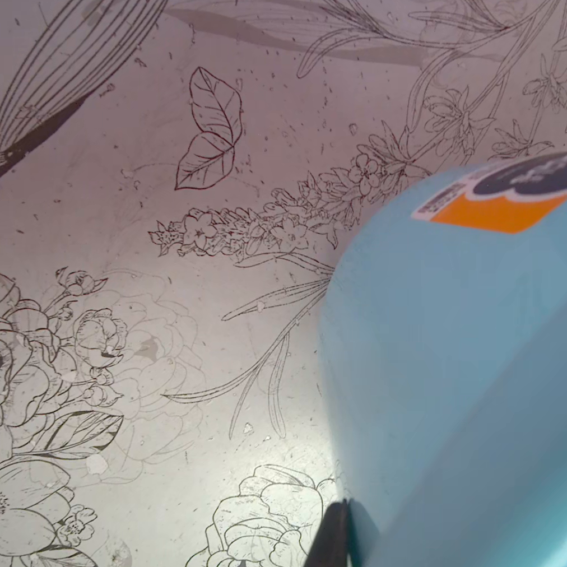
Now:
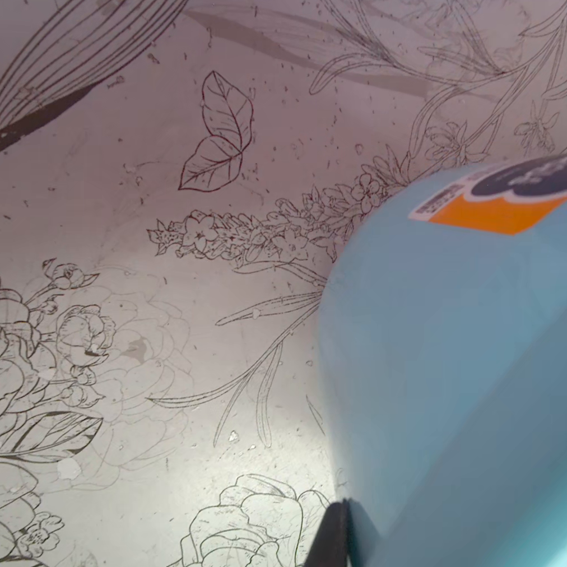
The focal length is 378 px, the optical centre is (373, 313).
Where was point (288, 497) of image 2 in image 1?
[307, 486]
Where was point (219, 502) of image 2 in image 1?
[239, 492]
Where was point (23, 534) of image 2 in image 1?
[61, 525]
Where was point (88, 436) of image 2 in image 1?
[111, 433]
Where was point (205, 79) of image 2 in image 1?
[192, 76]
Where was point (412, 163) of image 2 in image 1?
[410, 137]
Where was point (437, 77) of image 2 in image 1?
[432, 42]
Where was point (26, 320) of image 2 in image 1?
[46, 327]
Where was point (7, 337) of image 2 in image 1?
[30, 344]
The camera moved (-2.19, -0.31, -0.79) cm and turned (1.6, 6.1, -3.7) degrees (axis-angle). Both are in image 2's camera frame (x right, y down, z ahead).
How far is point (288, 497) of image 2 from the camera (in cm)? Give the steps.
Same point in image 1: (307, 486)
Lens distortion: small, but non-square pixels can throw off triangulation
Depth by eye ~ 25.6 cm
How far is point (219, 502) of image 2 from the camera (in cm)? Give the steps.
Same point in image 1: (239, 492)
Lens distortion: small, but non-square pixels can throw off triangulation
Depth by eye ~ 24.1 cm
